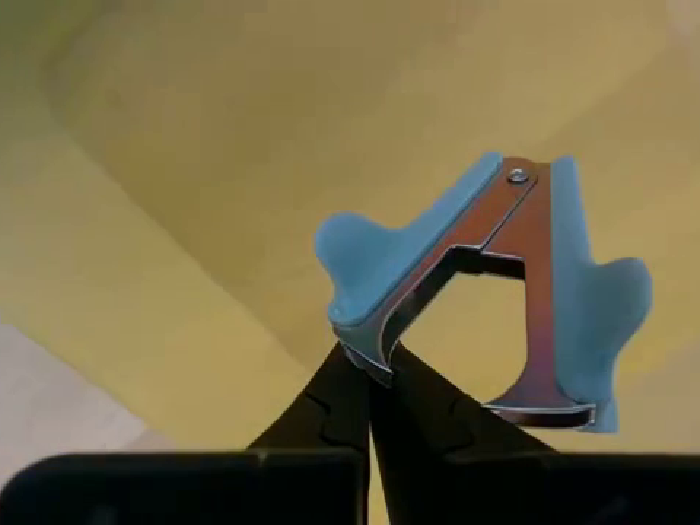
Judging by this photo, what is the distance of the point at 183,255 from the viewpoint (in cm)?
15.8

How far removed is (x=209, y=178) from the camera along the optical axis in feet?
0.48

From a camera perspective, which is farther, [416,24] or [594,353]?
[416,24]

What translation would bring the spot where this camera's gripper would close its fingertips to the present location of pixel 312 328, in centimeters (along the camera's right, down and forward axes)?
(-1.7, 0.5, 7.0)

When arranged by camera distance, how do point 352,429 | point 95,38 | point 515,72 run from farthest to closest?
1. point 515,72
2. point 95,38
3. point 352,429

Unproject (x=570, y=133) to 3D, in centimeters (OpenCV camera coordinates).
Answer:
(7.3, -4.3, 16.0)

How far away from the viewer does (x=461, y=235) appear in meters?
0.10

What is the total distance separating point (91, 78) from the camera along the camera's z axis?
12.8 cm

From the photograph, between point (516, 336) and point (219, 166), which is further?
point (516, 336)

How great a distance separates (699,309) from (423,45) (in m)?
0.17

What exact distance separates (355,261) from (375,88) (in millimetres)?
73

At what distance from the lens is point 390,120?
0.15 metres

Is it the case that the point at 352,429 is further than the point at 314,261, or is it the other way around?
the point at 314,261

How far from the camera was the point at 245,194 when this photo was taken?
0.15 metres

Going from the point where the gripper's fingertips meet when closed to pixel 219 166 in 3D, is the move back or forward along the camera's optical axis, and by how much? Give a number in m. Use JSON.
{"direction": "forward", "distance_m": 0.036}

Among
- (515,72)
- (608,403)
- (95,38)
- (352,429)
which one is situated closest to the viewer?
(352,429)

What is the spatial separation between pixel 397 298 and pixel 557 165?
47 millimetres

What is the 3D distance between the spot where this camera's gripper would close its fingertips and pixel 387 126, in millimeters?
75

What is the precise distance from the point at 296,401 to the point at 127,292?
113 mm

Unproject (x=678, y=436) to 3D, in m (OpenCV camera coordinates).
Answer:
(0.165, 0.088, 0.245)

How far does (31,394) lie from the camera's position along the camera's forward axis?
0.564ft

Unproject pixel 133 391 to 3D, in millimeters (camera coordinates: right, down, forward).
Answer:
(-86, 51, 180)

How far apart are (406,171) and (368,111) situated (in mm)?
24

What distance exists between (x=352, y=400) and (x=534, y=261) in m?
0.05

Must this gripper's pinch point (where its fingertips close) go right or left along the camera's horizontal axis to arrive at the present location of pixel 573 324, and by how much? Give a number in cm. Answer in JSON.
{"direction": "right", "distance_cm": 4.0}

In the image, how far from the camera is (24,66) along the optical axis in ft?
0.41

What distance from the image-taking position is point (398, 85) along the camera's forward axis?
144 millimetres
